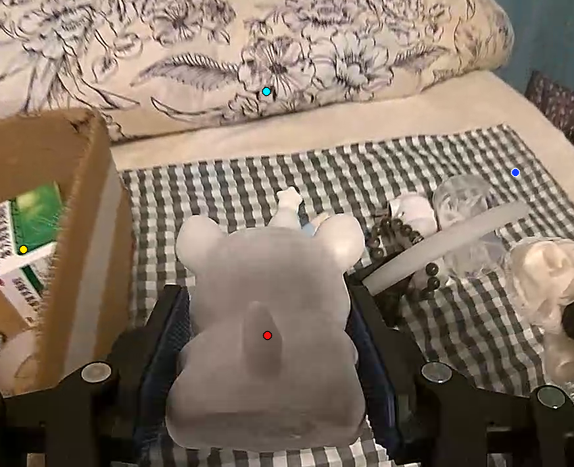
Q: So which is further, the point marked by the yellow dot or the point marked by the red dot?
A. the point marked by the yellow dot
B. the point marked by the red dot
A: A
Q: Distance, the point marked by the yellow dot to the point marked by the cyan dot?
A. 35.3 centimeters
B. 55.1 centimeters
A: A
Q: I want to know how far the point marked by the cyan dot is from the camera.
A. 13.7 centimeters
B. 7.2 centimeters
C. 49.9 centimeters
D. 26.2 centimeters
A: C
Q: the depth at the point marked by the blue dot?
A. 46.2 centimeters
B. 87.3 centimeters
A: A
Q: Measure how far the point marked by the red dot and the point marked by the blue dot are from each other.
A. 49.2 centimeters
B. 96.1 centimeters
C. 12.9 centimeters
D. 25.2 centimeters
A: A
